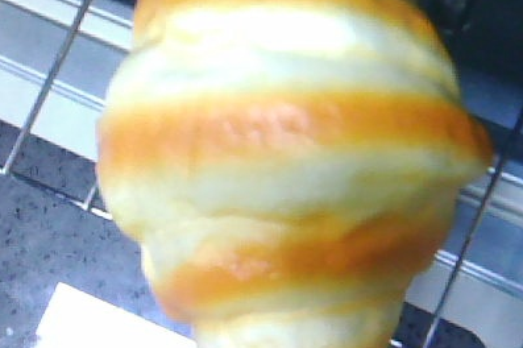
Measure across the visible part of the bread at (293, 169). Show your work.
Physical size ≈ 7.4 cm
Edges: (139, 244), (461, 90)
Apparent size = √((461 - 139)² + (244 - 90)²) = 357 px
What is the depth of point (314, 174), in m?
0.117
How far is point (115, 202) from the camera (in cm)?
13.3
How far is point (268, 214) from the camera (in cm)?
11.9
